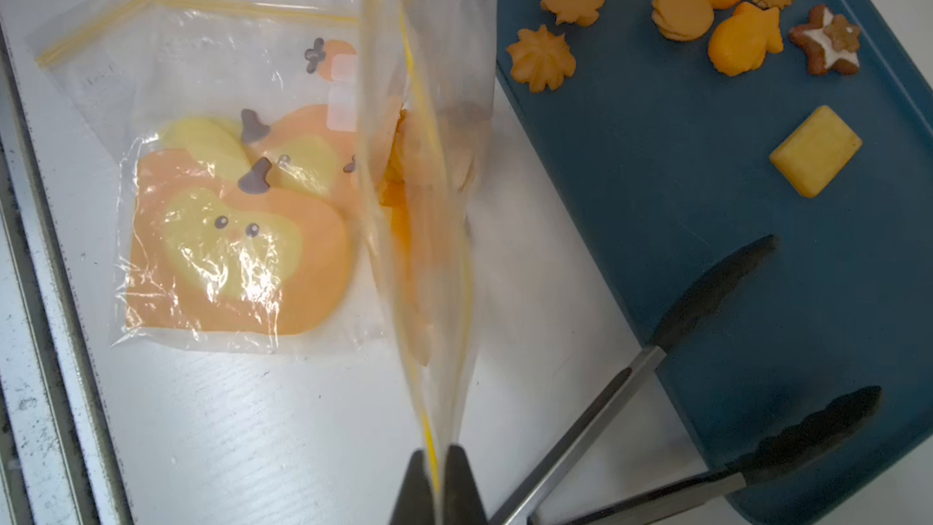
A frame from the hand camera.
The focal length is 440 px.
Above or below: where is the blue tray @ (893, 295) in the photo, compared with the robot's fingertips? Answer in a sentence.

The blue tray @ (893, 295) appears above the robot's fingertips in the photo.

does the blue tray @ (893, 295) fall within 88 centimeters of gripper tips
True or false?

True.

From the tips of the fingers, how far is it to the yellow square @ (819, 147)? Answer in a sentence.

The separation between the fingertips and the yellow square @ (819, 147) measures 13.0 inches.

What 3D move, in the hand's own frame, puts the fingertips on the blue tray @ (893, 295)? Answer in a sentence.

The hand-frame displacement from the fingertips to the blue tray @ (893, 295) is 11.8 inches to the right, 2.9 inches down and 6.8 inches forward.

